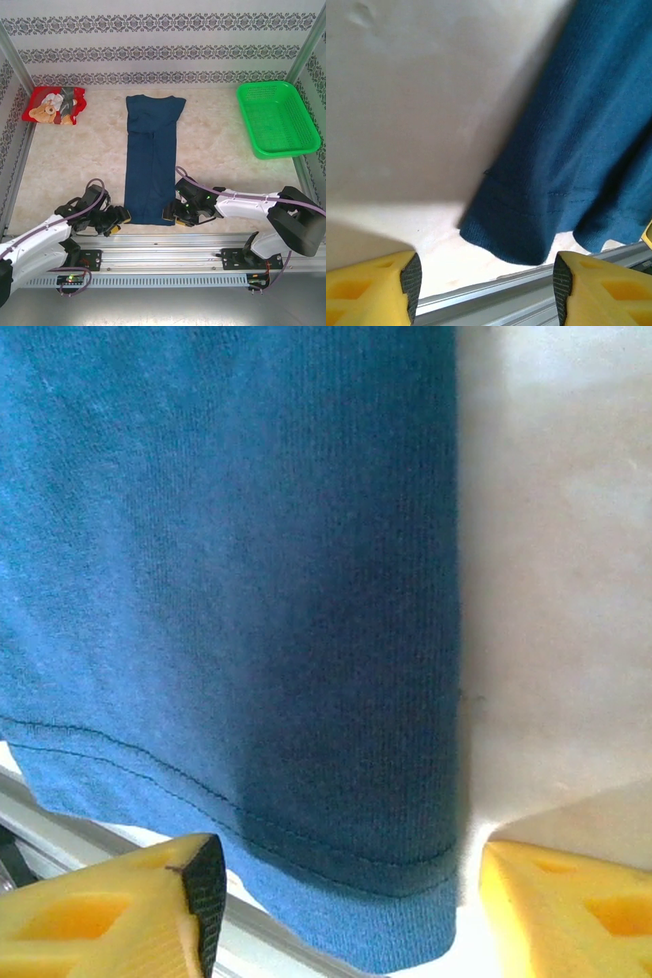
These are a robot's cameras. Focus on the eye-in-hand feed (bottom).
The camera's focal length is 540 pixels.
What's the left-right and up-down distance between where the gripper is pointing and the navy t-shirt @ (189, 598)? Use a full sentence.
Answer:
To line the gripper up with the navy t-shirt @ (189, 598), it should move 26 mm left and 44 mm up.
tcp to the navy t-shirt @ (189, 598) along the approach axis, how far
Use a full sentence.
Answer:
Along the gripper's pointing direction, the navy t-shirt @ (189, 598) lies ahead of the fingertips by 11 mm.
